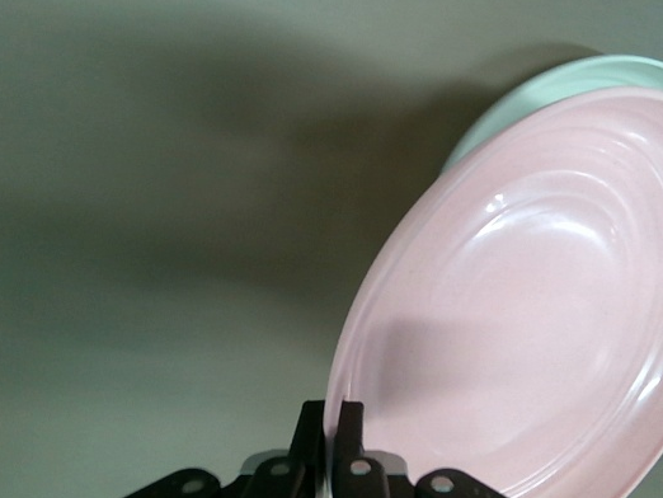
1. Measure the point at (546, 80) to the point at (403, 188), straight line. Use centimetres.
9.9 cm
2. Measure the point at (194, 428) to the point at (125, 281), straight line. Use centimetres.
13.0 cm
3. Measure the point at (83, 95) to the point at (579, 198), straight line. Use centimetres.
22.9 cm
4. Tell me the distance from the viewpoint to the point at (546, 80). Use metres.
0.262 m
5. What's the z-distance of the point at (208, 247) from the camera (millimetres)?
290 mm
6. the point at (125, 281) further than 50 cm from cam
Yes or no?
no
